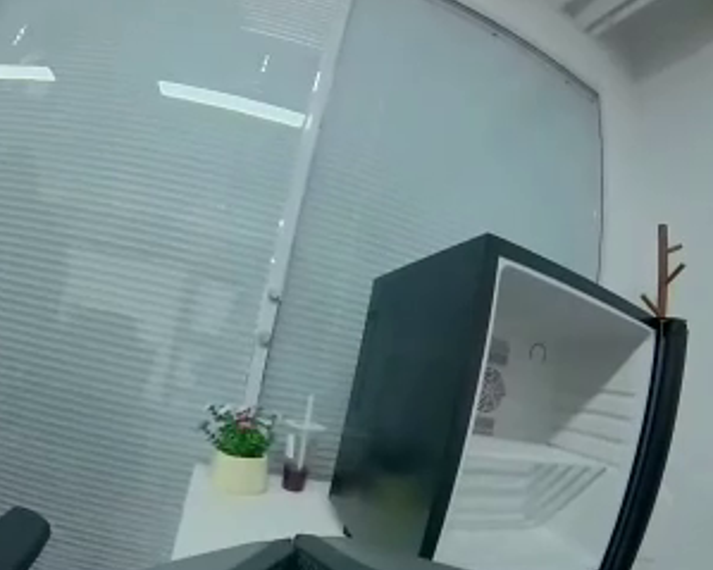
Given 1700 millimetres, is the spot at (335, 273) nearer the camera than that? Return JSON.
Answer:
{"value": true}
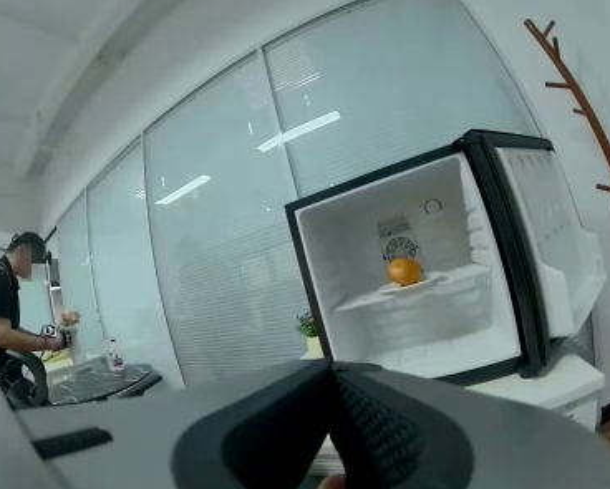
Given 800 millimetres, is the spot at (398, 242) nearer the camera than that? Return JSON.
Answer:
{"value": true}
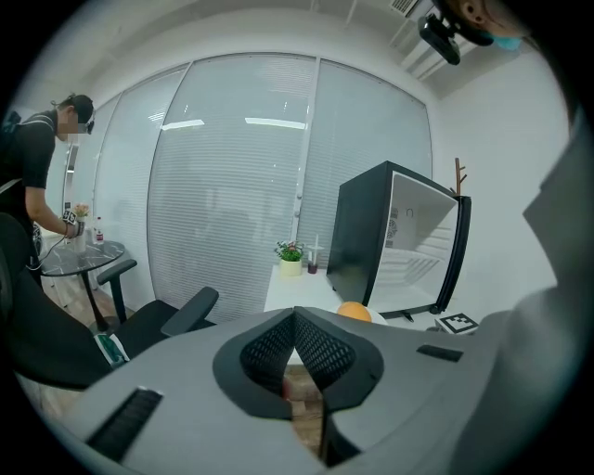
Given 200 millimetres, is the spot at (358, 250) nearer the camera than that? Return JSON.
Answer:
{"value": false}
